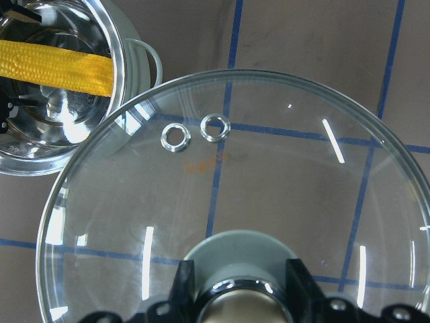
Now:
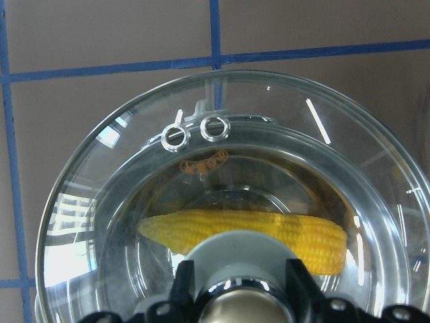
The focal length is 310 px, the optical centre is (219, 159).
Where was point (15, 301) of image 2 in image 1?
out of view
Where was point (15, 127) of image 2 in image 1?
out of view
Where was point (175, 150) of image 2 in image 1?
out of view
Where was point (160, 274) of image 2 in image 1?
out of view
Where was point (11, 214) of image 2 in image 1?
out of view
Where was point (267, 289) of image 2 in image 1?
moved
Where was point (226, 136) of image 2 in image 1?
out of view
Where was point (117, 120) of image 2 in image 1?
out of view
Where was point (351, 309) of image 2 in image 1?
on the gripper
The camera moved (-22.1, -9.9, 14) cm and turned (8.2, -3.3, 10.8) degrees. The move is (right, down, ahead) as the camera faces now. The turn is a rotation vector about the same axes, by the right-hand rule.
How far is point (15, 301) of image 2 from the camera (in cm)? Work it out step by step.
In image 1: out of view, so can't triangulate
Estimated depth ≈ 36.1 cm
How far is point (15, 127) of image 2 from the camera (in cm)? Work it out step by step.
In image 1: out of view, so can't triangulate
Estimated depth ≈ 35.3 cm
